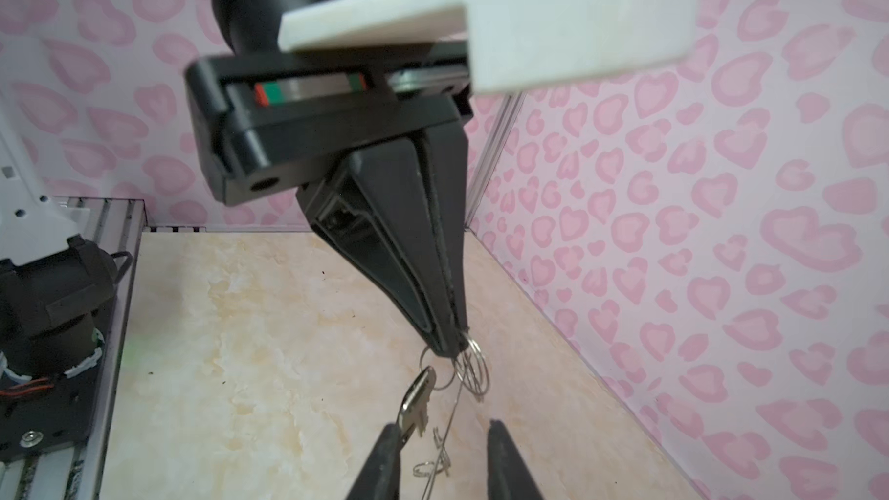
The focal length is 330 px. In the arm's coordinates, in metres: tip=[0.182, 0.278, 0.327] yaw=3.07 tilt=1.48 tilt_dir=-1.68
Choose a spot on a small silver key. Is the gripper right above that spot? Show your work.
Small silver key: pixel (414, 406)
Where the gripper would land: (439, 440)
Offset right in the picture ≈ 0.000 m
Offset up in the picture ≈ 0.029 m
Picture right, in the arm's axes = (cos(yaw), sin(yaw)) = (cos(3.07), sin(3.07)) = (-0.997, 0.072)
Picture up, in the arm's axes = (-sin(yaw), cos(yaw)) = (-0.072, -0.997)
Move = offset right × picture right + offset up × picture up = 0.000 × (-0.997, 0.072) + 0.029 × (-0.072, -0.997) = (-0.002, -0.029) m
Goal = tip + move = (0.182, 0.278) + (-0.002, -0.029) = (0.180, 0.249) m
Distance to move = √((-0.002)² + (-0.029)²) = 0.029 m
Lined up (within 0.02 m)? 0.029 ≥ 0.02, so no
